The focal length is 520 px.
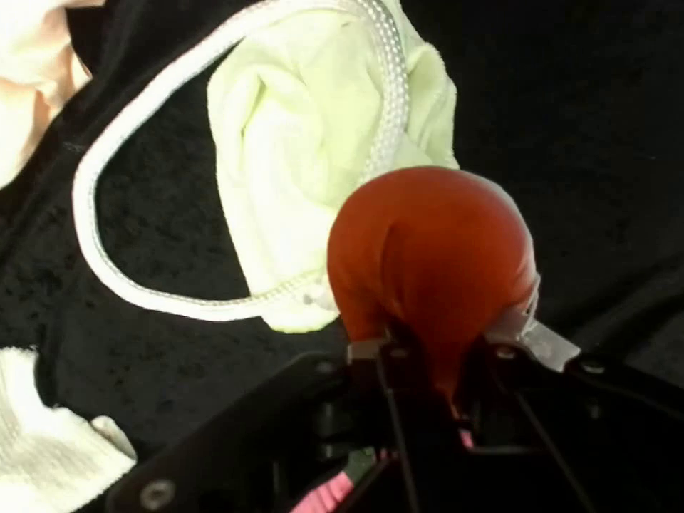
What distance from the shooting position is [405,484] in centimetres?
7.9

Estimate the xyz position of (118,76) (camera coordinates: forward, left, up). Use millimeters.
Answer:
(336, 145, 117)

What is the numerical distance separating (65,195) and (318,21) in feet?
0.670

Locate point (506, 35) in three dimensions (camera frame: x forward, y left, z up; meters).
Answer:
(0.328, -0.102, 0.137)

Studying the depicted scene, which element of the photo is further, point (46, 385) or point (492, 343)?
point (46, 385)

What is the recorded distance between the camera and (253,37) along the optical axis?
1.038 ft

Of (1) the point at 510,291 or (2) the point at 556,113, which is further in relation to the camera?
(2) the point at 556,113

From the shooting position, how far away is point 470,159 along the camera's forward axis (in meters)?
0.341

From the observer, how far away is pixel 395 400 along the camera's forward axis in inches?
3.94

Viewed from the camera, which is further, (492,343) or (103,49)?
(103,49)

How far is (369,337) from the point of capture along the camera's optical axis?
0.153 meters

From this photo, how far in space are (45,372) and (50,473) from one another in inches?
2.76

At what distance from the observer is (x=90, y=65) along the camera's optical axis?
1.101ft

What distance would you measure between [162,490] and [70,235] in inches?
12.64

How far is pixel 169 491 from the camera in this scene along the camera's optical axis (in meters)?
0.082

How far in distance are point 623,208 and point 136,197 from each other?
32.1cm

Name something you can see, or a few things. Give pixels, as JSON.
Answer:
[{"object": "white braided rope", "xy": [85, 196]}]

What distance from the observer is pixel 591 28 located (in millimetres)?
326
